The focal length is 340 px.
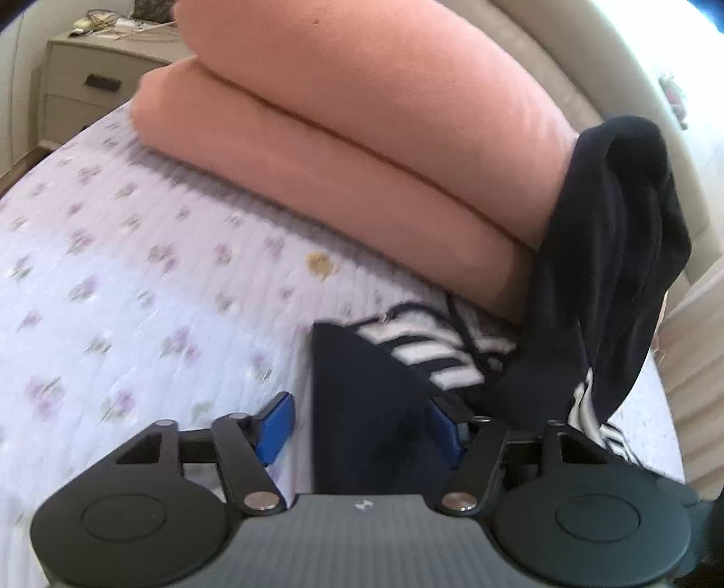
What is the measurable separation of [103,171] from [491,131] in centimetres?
24.7

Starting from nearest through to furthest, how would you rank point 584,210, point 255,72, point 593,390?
point 255,72 < point 584,210 < point 593,390

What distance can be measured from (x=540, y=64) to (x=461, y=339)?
2.413ft

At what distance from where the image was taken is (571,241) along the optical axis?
0.19 m

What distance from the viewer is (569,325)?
213 millimetres

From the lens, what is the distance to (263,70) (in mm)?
145

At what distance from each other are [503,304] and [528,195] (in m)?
0.10

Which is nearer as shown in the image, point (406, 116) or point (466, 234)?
point (406, 116)

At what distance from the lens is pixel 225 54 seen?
13.6cm

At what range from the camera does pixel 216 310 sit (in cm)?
15.6

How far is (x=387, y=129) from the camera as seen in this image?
17.2cm

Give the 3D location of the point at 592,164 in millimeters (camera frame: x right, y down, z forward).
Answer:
(157, -105, 178)

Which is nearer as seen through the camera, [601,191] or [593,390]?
[601,191]

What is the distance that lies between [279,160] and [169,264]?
9.0cm

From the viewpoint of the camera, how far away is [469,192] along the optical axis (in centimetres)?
20.3

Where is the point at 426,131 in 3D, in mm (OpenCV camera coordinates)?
(34, -106, 171)

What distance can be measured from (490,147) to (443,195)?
0.05m

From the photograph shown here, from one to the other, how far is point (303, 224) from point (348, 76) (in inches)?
4.24

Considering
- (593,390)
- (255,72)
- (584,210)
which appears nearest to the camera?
(255,72)

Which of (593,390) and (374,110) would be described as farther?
(593,390)

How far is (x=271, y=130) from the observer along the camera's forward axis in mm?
175

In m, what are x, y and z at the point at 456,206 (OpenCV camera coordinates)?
(0.061, -0.075, 0.217)

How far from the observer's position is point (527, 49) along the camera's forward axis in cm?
50.7
